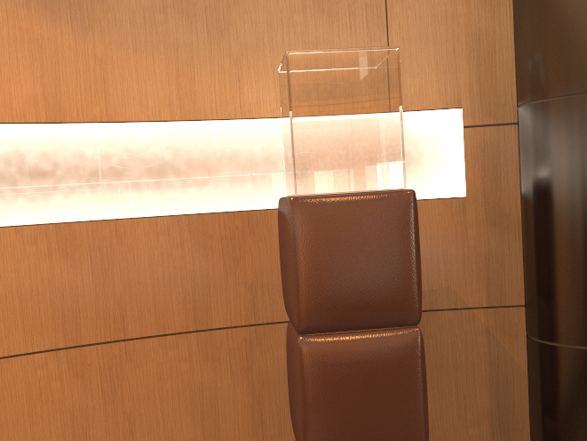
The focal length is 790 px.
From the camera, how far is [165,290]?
3.42 m

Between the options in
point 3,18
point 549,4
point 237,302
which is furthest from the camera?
point 237,302

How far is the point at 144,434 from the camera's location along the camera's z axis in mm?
3381

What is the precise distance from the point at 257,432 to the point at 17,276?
1253mm

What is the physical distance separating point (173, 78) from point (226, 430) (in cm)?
157

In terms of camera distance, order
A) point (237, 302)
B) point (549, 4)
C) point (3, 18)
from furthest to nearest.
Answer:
point (237, 302)
point (3, 18)
point (549, 4)

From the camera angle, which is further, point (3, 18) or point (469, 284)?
point (469, 284)

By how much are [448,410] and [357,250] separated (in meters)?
1.29

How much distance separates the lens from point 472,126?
359 centimetres

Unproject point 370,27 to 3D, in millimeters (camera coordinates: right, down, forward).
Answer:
(349, -868, 3583)

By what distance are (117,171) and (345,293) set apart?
119cm

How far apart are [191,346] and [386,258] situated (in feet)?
3.70

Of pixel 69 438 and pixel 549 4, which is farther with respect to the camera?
pixel 69 438

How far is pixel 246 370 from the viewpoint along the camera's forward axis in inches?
139

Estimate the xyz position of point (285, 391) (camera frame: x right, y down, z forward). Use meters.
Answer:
(-0.04, 0.78, 3.57)

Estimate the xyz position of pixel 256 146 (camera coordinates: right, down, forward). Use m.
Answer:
(-0.17, -0.33, 3.53)

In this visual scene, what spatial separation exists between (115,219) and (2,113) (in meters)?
0.61

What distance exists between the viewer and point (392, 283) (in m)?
2.76

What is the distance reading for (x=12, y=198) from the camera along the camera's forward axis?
10.4 ft

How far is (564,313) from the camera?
2652 millimetres

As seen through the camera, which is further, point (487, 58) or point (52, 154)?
point (487, 58)

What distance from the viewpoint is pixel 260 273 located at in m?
3.54

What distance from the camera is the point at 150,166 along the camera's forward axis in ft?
11.1
